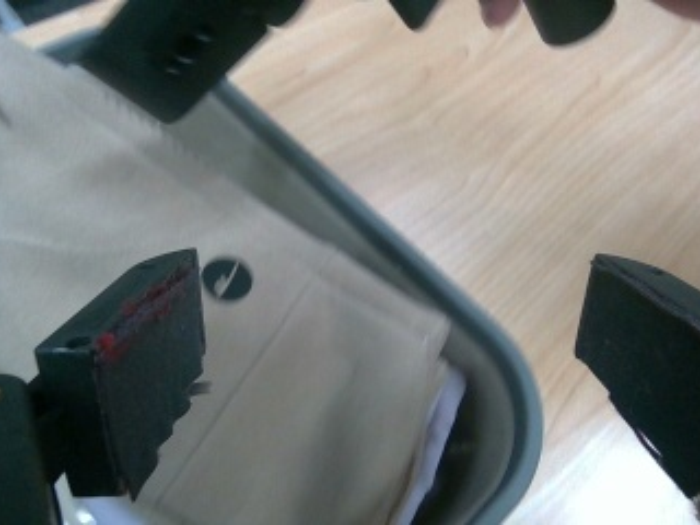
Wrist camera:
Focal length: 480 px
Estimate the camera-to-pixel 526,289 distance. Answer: 26.0 centimeters
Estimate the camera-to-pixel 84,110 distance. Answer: 15.1 centimeters
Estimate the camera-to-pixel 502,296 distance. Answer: 25.8 centimeters
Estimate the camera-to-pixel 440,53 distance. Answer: 37.6 centimeters
